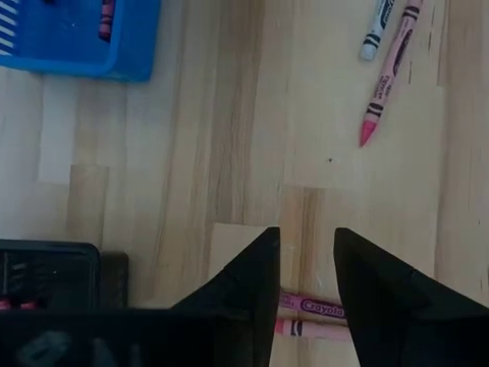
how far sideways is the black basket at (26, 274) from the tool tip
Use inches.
Left 6.9 inches.
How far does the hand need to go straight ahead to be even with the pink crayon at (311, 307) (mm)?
61 millimetres.
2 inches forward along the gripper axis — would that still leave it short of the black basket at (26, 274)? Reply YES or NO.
YES.
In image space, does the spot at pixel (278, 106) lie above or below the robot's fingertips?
Above.
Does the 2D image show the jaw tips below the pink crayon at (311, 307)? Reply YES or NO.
NO.
